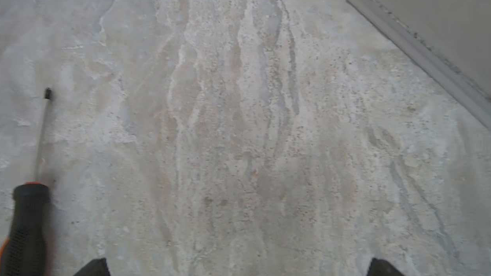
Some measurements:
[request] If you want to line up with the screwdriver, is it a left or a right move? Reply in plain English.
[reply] Left for the screwdriver.
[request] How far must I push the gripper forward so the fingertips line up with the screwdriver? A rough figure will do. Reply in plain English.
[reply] 74 millimeters.
